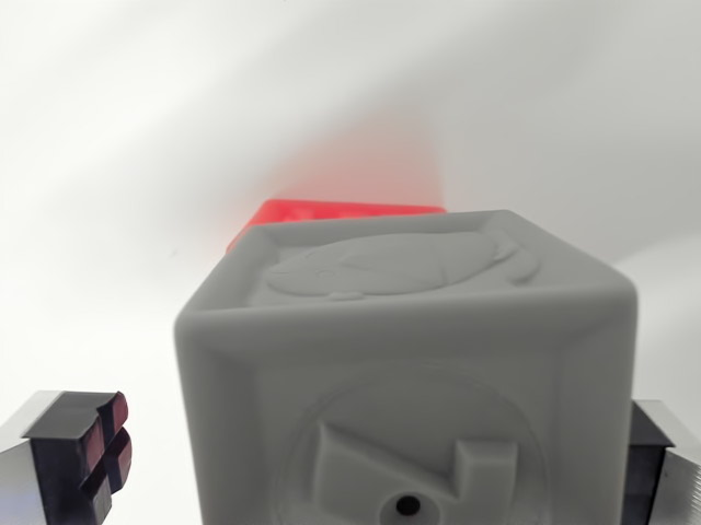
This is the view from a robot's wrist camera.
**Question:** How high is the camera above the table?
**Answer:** Around 0.163m.

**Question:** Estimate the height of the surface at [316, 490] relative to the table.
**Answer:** Around 0.105m.

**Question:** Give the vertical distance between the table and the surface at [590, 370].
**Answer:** Around 0.104m.

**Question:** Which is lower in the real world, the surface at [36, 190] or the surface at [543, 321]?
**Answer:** The surface at [36, 190].

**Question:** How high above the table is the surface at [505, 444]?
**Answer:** Around 0.104m.

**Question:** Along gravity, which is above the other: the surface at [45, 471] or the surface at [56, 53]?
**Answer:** The surface at [45, 471].

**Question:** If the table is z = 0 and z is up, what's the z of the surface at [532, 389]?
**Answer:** Around 0.104m.

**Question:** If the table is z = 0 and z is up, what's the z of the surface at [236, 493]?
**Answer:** Around 0.105m.

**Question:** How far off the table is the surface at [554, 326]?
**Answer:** Around 0.104m.

